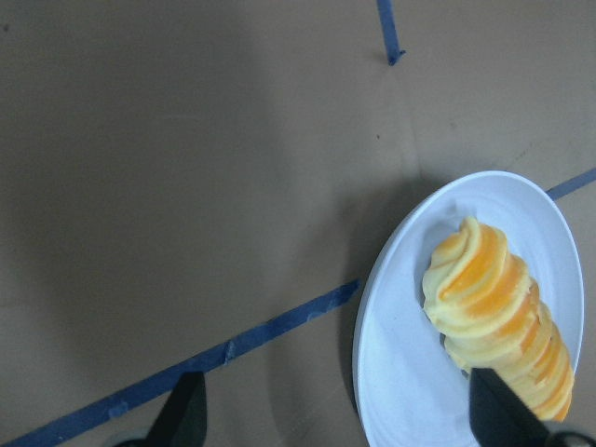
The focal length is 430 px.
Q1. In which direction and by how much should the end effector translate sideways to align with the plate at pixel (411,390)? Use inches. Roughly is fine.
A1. Right 2 in

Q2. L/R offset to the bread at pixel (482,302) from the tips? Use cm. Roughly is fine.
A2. Right 8 cm

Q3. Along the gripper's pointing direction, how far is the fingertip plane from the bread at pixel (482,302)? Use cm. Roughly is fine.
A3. 7 cm

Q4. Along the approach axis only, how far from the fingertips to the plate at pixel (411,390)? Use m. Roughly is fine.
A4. 0.09 m

